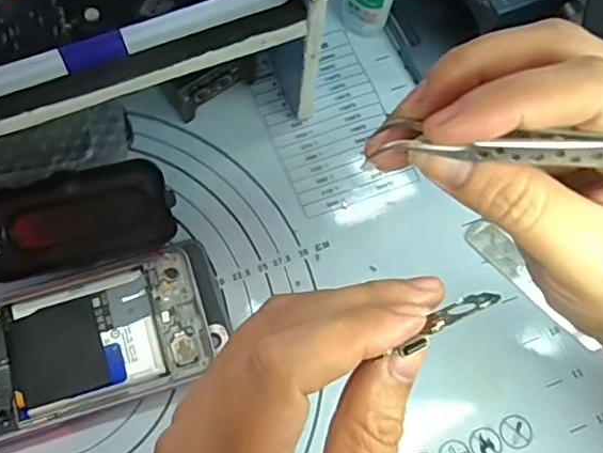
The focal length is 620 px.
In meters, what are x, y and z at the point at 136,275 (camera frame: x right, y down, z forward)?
(-0.094, 0.028, 0.346)

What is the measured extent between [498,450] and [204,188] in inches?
8.72

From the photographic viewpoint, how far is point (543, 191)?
0.198 meters

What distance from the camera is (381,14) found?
0.399 m

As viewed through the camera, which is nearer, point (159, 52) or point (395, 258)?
point (159, 52)

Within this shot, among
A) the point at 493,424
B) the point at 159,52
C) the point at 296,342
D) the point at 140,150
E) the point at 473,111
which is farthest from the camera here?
the point at 140,150

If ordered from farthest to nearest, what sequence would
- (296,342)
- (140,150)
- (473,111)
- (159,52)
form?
1. (140,150)
2. (159,52)
3. (473,111)
4. (296,342)

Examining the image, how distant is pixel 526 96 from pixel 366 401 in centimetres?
9.9

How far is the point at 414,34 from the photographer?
416 mm

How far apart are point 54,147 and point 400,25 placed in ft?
0.774

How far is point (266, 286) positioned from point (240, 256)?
0.024m

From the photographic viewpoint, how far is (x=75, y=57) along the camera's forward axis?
0.931ft

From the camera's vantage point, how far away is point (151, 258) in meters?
0.350

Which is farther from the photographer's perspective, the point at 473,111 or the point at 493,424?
the point at 493,424

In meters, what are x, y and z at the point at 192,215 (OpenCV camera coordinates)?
(-0.066, -0.007, 0.371)

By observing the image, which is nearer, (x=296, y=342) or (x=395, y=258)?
(x=296, y=342)

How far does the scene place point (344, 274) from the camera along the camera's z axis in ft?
1.194

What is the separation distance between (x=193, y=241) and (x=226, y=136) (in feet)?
0.249

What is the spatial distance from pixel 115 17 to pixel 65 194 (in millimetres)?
114

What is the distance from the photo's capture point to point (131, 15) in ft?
0.951

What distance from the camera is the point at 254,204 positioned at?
0.379m

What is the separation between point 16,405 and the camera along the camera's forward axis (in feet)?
1.038

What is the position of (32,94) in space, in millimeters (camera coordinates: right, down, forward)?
(-127, -62, 287)
